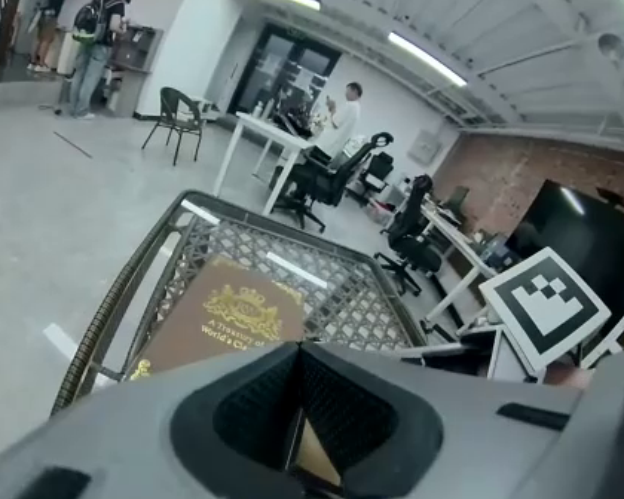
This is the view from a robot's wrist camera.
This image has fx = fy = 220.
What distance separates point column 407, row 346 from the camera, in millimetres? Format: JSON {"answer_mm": 469}
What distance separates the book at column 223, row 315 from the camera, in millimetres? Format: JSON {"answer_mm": 239}
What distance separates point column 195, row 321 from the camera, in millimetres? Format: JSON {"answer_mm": 215}
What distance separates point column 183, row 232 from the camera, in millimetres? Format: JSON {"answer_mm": 385}
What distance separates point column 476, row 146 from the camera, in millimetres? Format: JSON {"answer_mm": 3397}
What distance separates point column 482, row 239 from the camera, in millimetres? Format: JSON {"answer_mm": 2355}
